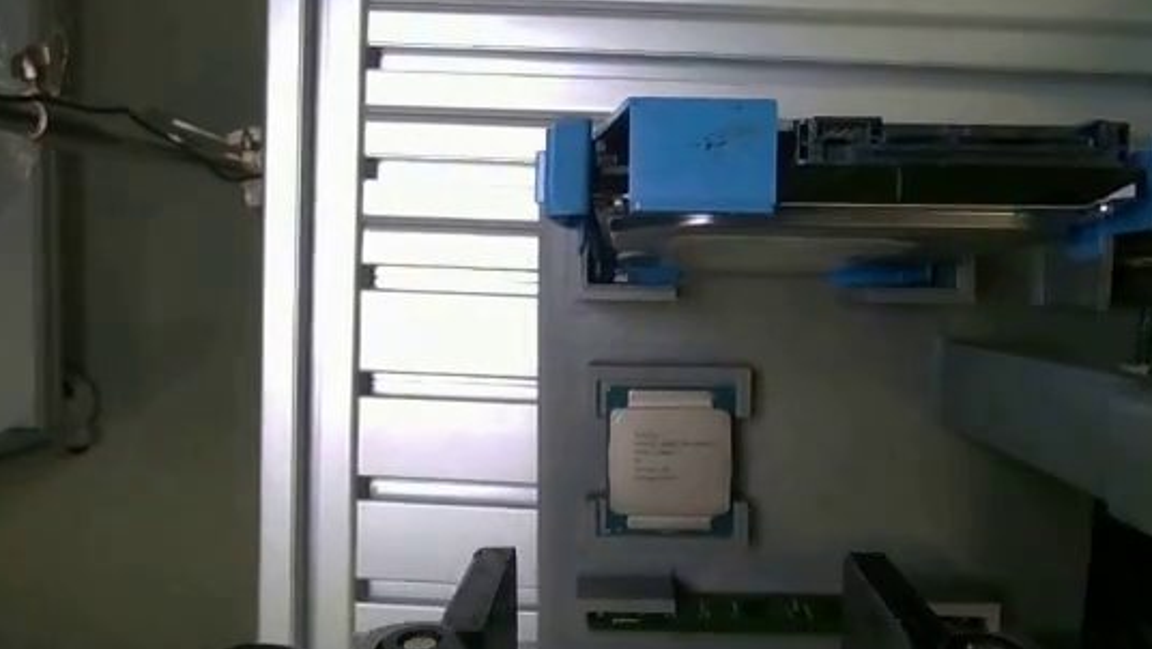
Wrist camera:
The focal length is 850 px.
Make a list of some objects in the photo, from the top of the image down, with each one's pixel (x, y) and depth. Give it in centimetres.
gray plastic block: [963, 291], 26.2 cm
gray plastic block: [624, 293], 27.5 cm
gray plastic block: [654, 592], 29.3 cm
green RAM module: [693, 613], 29.2 cm

